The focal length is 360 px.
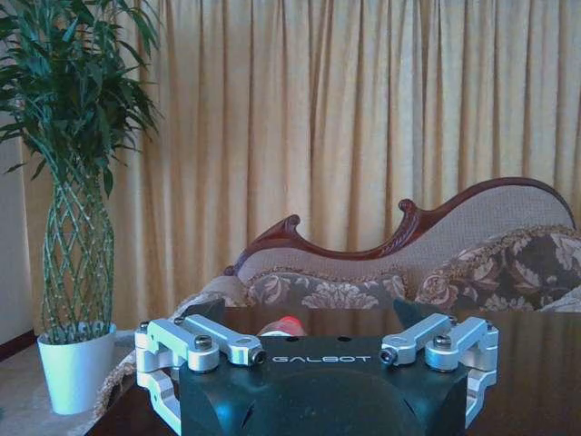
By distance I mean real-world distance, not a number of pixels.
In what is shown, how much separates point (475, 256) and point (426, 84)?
1.242 m

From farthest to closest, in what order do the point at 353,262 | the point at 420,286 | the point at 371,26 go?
the point at 371,26 → the point at 353,262 → the point at 420,286

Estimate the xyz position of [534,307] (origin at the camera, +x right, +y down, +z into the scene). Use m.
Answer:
(0.958, 0.335, 1.409)

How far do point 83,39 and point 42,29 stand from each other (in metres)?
0.191

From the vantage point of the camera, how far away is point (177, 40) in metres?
2.234

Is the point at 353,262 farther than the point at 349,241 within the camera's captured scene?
No

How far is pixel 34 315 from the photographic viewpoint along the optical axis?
93.86 inches

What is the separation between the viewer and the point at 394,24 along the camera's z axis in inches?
85.82

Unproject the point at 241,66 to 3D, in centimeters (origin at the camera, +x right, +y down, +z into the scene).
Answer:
(-32.1, -98.3, 224.0)

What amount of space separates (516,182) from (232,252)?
1.634 metres

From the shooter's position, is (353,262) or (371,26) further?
(371,26)

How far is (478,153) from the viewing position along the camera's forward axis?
7.410ft

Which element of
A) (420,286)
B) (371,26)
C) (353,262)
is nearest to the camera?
(420,286)

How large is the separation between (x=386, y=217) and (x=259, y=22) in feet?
4.783

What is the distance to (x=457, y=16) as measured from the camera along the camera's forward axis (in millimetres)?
2182

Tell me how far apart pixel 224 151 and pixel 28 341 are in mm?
1793

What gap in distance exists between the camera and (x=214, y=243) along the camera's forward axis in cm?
234.4

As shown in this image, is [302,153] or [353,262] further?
[302,153]

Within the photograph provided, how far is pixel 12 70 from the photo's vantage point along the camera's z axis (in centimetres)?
148.0

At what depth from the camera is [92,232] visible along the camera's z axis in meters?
1.664

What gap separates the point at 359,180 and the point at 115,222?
1585 mm

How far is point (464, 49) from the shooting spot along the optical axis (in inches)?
86.70

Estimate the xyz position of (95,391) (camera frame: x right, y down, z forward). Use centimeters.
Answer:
(-90.0, 77.1, 161.6)
